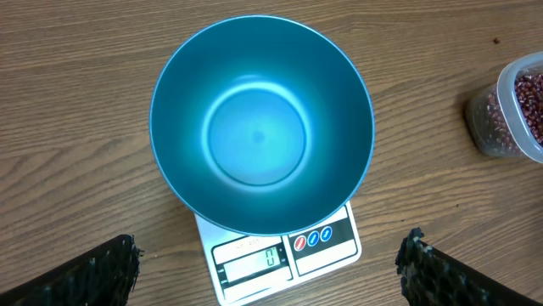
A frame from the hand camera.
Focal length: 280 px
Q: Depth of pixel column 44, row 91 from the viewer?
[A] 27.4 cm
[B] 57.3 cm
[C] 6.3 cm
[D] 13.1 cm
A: A
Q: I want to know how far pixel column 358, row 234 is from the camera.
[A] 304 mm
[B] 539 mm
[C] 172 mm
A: A
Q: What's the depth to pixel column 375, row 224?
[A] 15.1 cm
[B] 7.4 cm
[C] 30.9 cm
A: C
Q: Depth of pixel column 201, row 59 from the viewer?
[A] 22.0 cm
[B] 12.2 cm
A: A
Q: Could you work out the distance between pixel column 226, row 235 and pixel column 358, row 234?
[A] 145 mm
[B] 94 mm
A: A
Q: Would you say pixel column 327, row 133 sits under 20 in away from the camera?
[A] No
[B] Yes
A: B
